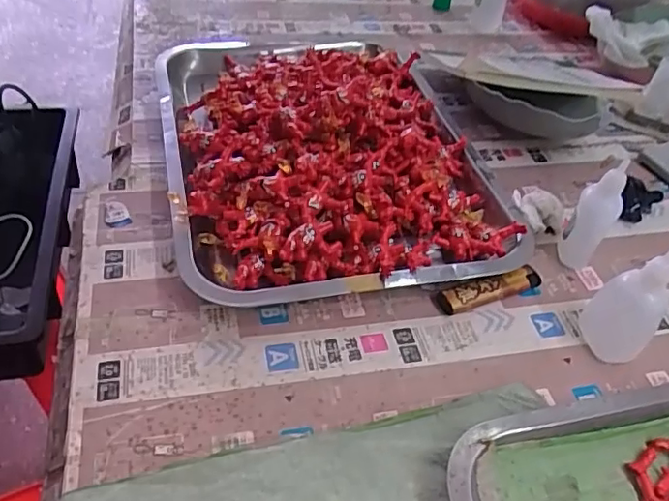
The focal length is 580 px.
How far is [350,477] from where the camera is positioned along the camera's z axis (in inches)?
12.65

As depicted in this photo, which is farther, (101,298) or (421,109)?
(421,109)

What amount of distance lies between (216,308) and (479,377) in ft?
0.587

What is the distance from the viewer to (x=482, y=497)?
316mm

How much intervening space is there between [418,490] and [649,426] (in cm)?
14.7

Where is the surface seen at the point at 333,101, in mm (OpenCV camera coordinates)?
(-1, -117, 456)

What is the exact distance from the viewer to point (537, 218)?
467mm

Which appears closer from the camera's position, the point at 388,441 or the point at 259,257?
the point at 388,441

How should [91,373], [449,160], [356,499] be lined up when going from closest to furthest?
1. [356,499]
2. [91,373]
3. [449,160]

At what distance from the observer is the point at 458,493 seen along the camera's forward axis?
0.303 metres

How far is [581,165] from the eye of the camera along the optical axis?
0.539m

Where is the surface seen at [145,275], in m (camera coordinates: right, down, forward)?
(-0.133, 0.017, 0.405)

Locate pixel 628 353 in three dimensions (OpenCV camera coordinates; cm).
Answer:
(19.3, 6.8, 39.0)

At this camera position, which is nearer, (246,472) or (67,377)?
(246,472)

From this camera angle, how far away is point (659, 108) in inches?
23.17

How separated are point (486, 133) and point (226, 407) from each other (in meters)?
0.366

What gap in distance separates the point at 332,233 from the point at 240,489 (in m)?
0.183

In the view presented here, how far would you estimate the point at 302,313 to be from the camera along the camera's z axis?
15.65 inches

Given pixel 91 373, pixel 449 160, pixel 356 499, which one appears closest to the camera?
pixel 356 499

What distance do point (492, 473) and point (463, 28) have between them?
0.599 meters

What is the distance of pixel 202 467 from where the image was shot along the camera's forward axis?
12.38 inches

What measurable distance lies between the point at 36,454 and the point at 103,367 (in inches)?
34.03

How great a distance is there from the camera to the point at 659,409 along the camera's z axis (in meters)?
0.355
